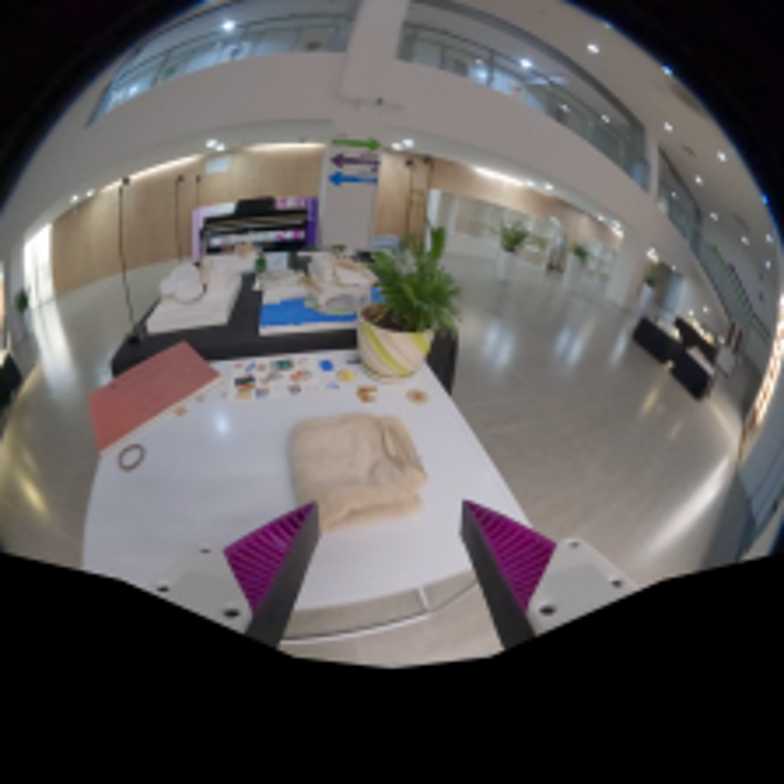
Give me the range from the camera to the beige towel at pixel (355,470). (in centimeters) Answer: 47.3 cm.
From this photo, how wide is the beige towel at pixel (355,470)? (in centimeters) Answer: 20.5 cm.
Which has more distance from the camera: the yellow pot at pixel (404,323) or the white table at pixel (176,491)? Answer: The yellow pot.
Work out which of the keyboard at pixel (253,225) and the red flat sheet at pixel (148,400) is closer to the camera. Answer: The red flat sheet.
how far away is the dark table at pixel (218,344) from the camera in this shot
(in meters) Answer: 0.819 m.
